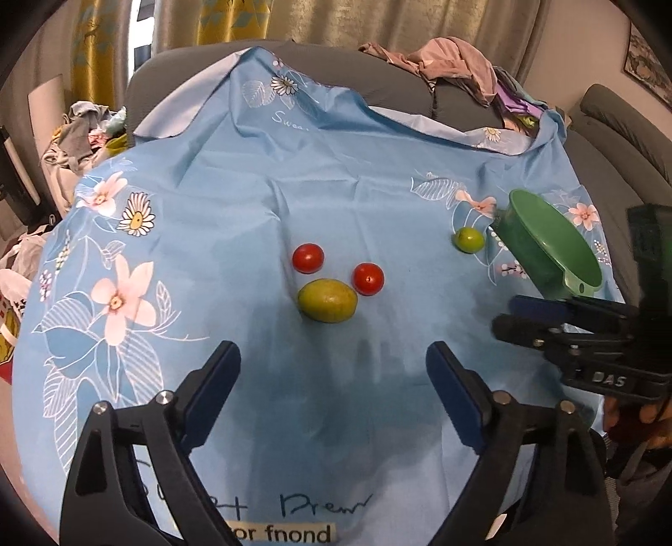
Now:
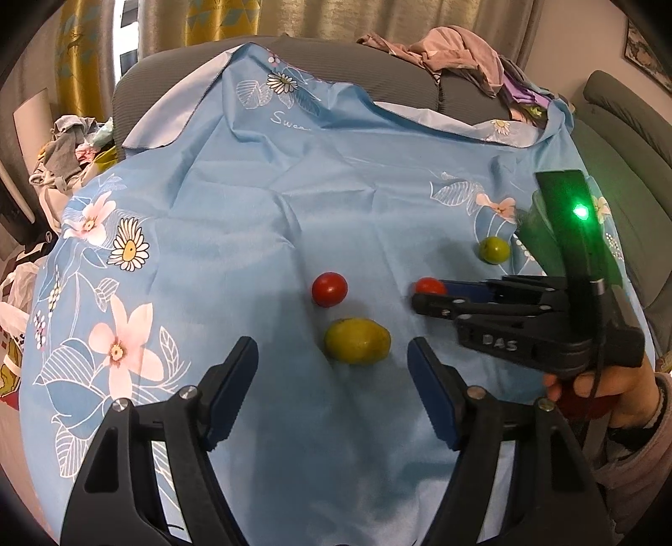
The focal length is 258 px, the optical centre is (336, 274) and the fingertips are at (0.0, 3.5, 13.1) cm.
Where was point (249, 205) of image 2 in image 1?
[245, 187]
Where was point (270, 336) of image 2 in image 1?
[253, 292]
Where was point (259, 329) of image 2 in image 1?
[244, 287]
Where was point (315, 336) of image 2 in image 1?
[291, 294]
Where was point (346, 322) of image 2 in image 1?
[317, 282]
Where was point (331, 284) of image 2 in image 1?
[309, 253]
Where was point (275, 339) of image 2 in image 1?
[256, 295]
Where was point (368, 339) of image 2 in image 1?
[334, 295]
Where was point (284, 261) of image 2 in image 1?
[270, 231]
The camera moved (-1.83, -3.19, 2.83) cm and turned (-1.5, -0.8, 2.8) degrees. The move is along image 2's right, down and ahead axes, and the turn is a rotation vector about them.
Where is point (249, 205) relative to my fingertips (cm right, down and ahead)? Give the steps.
Same point in image 1: (245, 187)
Lens distortion: too large to triangulate
Depth by eye: about 22.9 cm
Right of the camera: about -8.3 cm
Down from the camera: about -6.6 cm
Offset = (right, down, depth) - fingertips = (-8.3, -6.6, 22.9) - (0.0, 3.5, 13.1) = (-8.3, -10.1, 9.8) cm
Would the fingertips close on that exact spot? no
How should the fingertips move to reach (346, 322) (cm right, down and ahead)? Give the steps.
Same point in image 1: (317, 282)
Lens distortion: small
With the camera's turn undone = (317, 282) rotated by (1.5, 0.8, -2.8) degrees = (321, 276)
Shift in y = 276 - 322 = -46 px
Pixels from centre = 276 - 274 = 2 px
Depth = (focal length * move down - pixels from centre * move ahead) / shift = (258 * (-3.19) - 2 * 2.83) / (-46) = (-823.02 - 5.66) / (-46) = -828.68 / (-46) = 18.0 cm
Right of the camera = (x - centre x) * depth / focal length = (346 - 336) * 18.0 / 258 = 0.7 cm
Down from the camera = (y - centre y) * depth / focal length = (322 - 274) * 18.0 / 258 = 3.3 cm
Offset = (right, down, depth) - fingertips = (0.7, 3.3, 18.0) - (0.0, 3.5, 13.1) = (0.7, -0.2, 4.9) cm
Would the fingertips close on that exact spot? no
